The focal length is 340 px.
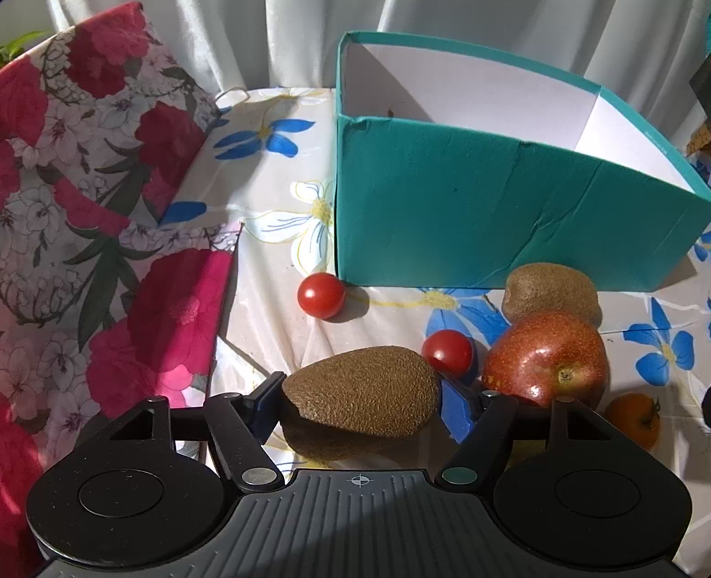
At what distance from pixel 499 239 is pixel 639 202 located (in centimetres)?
9.5

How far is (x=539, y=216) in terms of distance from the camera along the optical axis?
157mm

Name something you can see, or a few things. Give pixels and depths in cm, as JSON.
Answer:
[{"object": "desk", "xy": [267, 323], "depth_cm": 19.0}, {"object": "red floral cloth", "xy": [86, 186], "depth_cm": 18.4}]

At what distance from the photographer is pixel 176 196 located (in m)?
0.260

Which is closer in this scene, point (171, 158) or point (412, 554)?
point (412, 554)

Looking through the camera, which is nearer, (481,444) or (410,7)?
(481,444)

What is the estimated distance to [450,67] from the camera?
266mm

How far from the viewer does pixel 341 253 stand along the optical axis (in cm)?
18.6

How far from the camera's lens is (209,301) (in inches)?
7.67

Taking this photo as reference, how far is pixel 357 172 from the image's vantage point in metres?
0.142

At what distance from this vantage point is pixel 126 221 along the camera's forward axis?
0.214m

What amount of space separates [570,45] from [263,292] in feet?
1.772

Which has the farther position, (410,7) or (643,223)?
(410,7)

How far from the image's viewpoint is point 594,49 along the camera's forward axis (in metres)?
0.326

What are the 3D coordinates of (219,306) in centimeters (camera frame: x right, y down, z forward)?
(-8.2, 1.0, 19.3)

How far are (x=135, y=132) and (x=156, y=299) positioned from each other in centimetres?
15.3

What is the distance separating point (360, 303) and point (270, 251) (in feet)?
0.237

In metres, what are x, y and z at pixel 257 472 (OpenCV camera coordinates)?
(-0.021, 0.039, 0.062)
